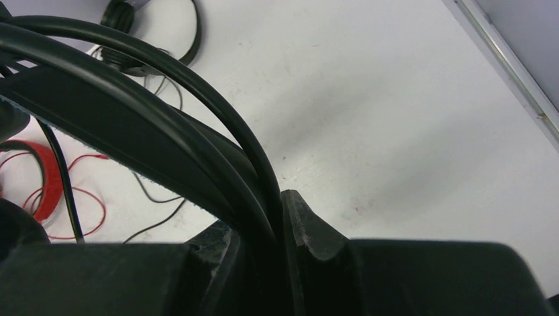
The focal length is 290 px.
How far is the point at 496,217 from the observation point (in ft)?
1.271

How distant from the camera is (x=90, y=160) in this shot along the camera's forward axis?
1.704ft

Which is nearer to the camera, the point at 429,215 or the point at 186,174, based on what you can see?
the point at 186,174

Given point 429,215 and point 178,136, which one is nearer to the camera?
point 178,136

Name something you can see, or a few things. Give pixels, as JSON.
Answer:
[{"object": "thick black cord", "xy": [217, 111]}]

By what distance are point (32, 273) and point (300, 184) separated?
0.417 metres

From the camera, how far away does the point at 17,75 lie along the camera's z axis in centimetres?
7.1

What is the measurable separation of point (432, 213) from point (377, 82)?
201 millimetres

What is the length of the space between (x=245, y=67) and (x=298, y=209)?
1.306 feet

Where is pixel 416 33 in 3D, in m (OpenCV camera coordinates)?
(0.196, -0.179, 0.415)

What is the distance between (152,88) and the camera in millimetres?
499

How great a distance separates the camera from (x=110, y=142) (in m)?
0.076

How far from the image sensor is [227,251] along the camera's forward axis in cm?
6.9

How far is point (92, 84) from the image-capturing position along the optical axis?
0.241 feet

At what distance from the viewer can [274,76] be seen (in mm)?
456

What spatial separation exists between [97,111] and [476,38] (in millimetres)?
486

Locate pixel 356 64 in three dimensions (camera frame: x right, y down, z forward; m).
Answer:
(0.114, -0.139, 0.431)
